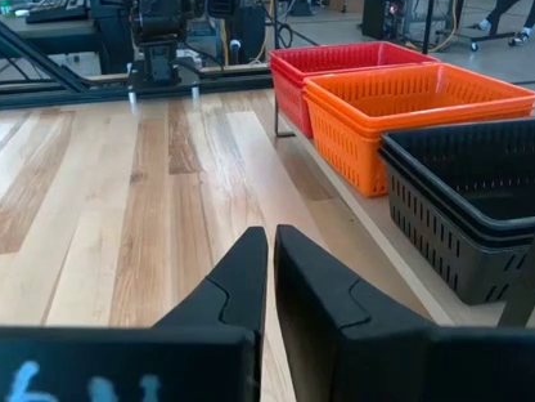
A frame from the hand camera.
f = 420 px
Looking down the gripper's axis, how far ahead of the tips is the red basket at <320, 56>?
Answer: The axial distance from the jaws to the red basket at <320, 56> is 42.4 cm.
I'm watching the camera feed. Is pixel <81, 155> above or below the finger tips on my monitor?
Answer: Pixel <81, 155> appears above the finger tips in the 2D image.
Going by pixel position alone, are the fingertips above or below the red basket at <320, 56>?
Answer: In the picture, the fingertips are below the red basket at <320, 56>.
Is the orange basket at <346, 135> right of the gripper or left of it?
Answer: To reach the orange basket at <346, 135>, the hand has to go right.
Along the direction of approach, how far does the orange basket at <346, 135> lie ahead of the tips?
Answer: The axial distance from the jaws to the orange basket at <346, 135> is 23.7 cm.
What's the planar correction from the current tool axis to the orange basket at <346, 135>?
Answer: To line the gripper up with the orange basket at <346, 135> in its own frame, it should move 8.6 cm to the right and 3.7 cm down.
